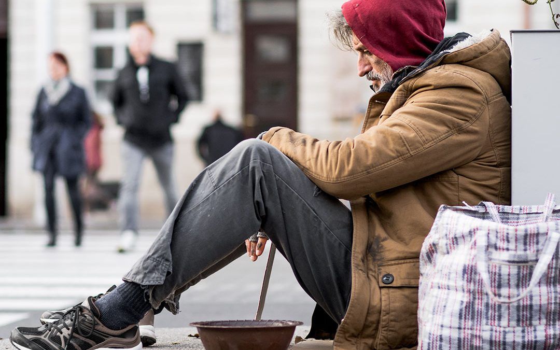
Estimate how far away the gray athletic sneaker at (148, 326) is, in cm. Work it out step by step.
Opposite edges: (148, 311), (151, 346)
Actual span across the view ≈ 12.5 cm
Span in the image = sqrt((151 - 148)^2 + (346 - 311)^2) = 35 px
Focal length ≈ 1810 px
Distance from the camera = focal length * actual span / span in the image = 1810 * 12.5 / 35 = 646.4 cm
